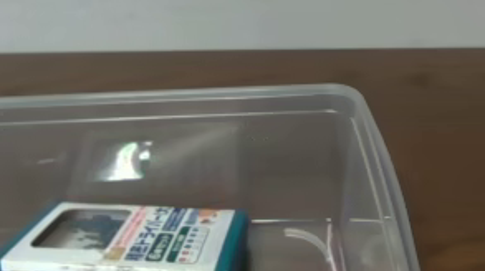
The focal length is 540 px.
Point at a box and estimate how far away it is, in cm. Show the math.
Pixel: (118, 253)
Endpoints: (4, 247), (242, 259)
Size in the image = √((242 - 4)² + (259 - 247)²) = 238 px
Actual size ≈ 13.4 cm
Distance from the camera = focal length · actual size / size in the image = 540 · 13.4 / 238 = 30.4 cm
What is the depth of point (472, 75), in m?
0.546
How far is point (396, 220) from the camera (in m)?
0.219
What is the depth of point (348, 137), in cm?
31.1
